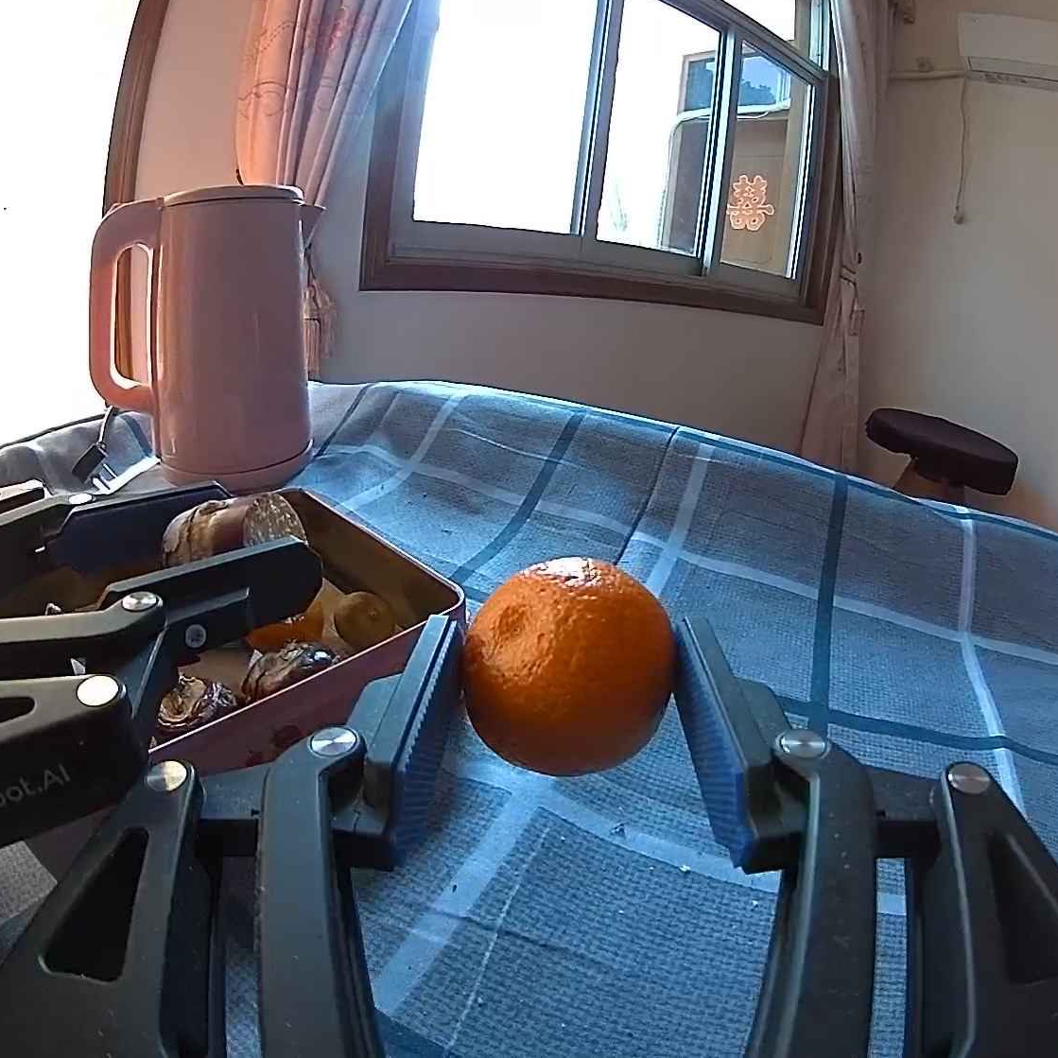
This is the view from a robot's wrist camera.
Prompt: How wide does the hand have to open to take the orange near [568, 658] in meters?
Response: 0.041m

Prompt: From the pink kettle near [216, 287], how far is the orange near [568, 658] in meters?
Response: 0.394m

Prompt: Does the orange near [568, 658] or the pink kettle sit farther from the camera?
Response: the pink kettle

